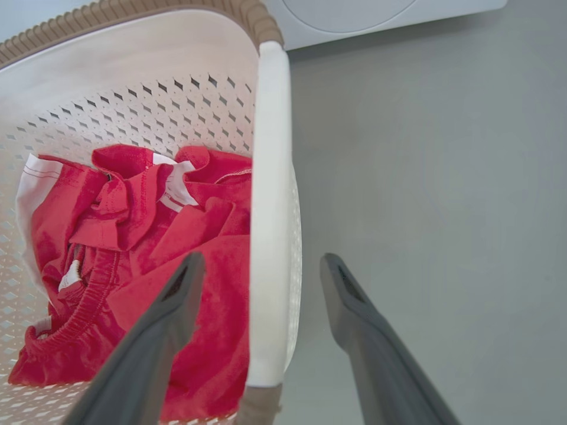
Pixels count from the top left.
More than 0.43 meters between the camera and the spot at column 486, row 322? Nope.
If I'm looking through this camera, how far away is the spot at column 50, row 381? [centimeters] It's 20 centimeters away.
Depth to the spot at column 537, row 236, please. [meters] About 0.19 meters from the camera.
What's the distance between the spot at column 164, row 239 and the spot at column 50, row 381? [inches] Just about 6 inches.
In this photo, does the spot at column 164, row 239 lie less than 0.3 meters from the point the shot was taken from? Yep.
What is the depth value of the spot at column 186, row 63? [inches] Depth: 7 inches.
